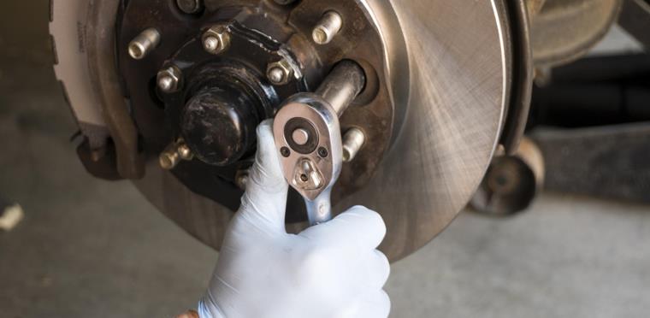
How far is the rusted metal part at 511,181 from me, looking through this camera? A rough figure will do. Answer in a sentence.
It's roughly 89 cm from the lens.
